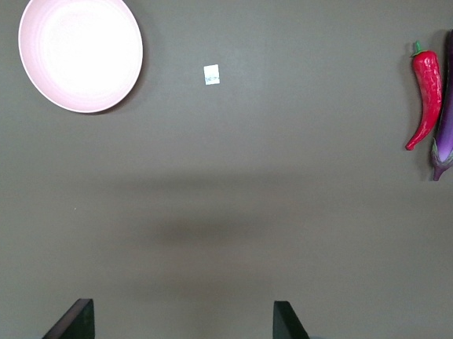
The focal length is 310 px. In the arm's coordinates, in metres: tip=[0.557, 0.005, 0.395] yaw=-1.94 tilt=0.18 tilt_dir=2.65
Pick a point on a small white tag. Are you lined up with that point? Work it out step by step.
Small white tag: pixel (211, 71)
Going straight down, the gripper lands at: (203, 167)
Gap right in the picture ≈ 0.018 m
Gap up in the picture ≈ 0.162 m
Picture right, in the arm's axes = (cos(yaw), sin(yaw)) = (cos(-1.94), sin(-1.94)) = (-0.361, -0.933)
Picture up, in the arm's axes = (-sin(yaw), cos(yaw)) = (0.933, -0.361)
Move = gap right · picture right + gap up · picture up = 0.018 · (-0.361, -0.933) + 0.162 · (0.933, -0.361) = (0.145, -0.075) m
New position = tip + move = (0.557, 0.005) + (0.145, -0.075) = (0.702, -0.070) m
Length of the move = √(0.145² + (-0.075)²) = 0.163 m
Lined up (within 0.02 m)? 0.163 ≥ 0.02, so no
